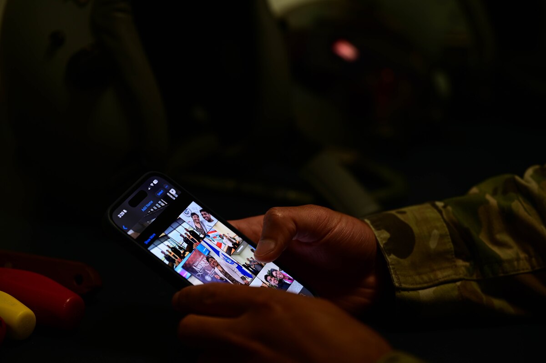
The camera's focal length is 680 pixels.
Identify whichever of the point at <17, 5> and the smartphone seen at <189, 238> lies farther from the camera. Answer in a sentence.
When the point at <17, 5> and the smartphone seen at <189, 238> are compared by camera distance, the farther is the point at <17, 5>.
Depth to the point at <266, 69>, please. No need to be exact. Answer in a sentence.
From the viewpoint of this photo, the point at <266, 69> is 56 centimetres away.
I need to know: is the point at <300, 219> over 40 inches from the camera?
nope
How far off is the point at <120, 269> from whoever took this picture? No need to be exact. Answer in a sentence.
The camera sees the point at <120, 269> at a depth of 48 centimetres.
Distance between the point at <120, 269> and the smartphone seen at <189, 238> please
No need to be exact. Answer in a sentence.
A straight line from the point at <120, 269> to the smartphone seen at <189, 238> would be 11 centimetres long.
